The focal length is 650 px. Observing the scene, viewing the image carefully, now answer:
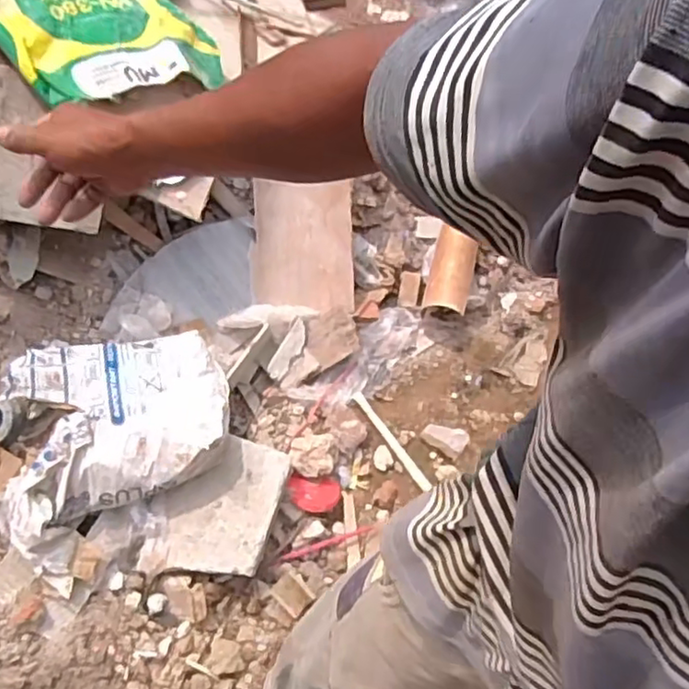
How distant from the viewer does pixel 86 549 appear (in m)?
1.055

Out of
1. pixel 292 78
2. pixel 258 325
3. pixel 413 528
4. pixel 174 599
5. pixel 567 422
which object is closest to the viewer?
pixel 567 422

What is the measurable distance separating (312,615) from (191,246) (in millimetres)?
732

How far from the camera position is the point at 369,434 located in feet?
4.319

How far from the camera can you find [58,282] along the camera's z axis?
116.9 centimetres

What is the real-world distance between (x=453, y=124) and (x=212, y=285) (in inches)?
41.21

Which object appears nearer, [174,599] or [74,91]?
[74,91]

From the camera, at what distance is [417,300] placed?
144.8 centimetres

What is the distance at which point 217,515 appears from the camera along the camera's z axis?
3.728ft

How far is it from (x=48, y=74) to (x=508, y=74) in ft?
3.244

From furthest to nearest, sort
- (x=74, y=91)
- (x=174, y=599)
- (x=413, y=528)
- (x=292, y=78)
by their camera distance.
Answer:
(x=174, y=599) > (x=74, y=91) > (x=413, y=528) > (x=292, y=78)

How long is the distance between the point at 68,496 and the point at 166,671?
340 millimetres

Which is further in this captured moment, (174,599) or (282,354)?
(282,354)

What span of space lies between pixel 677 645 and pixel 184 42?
1.181 metres

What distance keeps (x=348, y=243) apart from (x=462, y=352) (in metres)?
0.344

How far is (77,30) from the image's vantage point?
1.049 m

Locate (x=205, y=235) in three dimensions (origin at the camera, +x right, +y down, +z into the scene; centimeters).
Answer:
(-27.6, -21.5, 126.6)

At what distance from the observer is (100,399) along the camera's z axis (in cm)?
104.9

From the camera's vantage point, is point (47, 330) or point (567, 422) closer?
point (567, 422)

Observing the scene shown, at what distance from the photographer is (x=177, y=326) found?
4.122 feet

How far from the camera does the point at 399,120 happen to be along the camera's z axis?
1.026ft

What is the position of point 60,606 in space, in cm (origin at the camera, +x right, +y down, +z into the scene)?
(-46.0, 42.3, 102.8)

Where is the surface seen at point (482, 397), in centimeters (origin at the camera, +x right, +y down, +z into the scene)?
(28.7, 11.1, 137.3)
